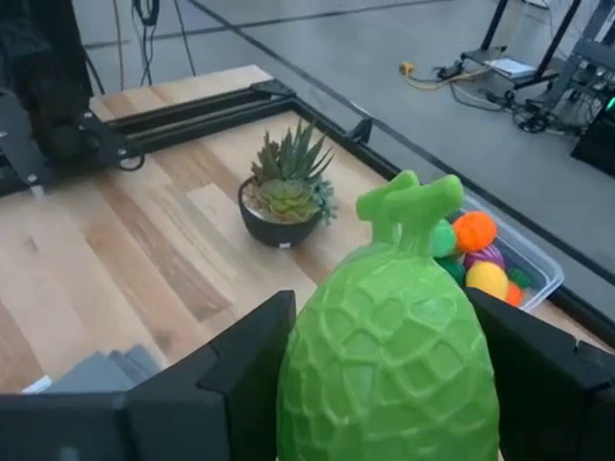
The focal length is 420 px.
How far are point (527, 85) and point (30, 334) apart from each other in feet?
11.314

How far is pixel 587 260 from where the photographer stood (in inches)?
72.91

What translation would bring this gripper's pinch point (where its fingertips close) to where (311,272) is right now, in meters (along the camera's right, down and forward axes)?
(-0.012, 0.031, 0.391)

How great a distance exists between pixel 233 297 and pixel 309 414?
1.313ft

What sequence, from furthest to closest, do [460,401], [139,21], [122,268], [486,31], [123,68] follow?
[486,31] > [123,68] > [139,21] > [122,268] > [460,401]

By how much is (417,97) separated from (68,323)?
9.191 feet

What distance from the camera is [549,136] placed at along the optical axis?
2.676m

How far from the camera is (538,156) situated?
2.470m

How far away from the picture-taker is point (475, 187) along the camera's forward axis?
2.151 m

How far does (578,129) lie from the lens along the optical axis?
2.637 meters

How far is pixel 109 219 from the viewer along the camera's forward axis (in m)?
0.520

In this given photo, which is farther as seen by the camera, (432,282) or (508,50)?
(508,50)

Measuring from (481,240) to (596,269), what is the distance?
1.771 m

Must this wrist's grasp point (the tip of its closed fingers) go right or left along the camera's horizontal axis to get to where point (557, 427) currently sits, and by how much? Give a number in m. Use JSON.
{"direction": "right", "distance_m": 0.022}

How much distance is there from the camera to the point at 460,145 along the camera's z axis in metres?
2.456

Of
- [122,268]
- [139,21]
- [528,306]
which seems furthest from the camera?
[139,21]

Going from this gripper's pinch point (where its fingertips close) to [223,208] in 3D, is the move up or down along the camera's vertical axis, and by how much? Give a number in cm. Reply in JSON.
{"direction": "up", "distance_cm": 4.9}

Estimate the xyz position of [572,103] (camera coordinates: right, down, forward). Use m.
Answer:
(1.895, -0.914, 2.826)

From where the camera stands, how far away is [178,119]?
0.674m

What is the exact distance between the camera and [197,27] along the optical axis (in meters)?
3.138

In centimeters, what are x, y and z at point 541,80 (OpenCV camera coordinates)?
(179.1, -115.4, 304.3)

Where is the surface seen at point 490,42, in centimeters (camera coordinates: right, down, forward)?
(152.2, -156.4, 334.5)

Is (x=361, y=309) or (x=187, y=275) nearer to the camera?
(x=361, y=309)

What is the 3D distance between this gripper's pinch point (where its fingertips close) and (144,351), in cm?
35.4

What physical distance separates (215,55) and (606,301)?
2671 millimetres

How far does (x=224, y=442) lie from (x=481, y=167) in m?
2.495

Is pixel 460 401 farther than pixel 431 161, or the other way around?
pixel 431 161
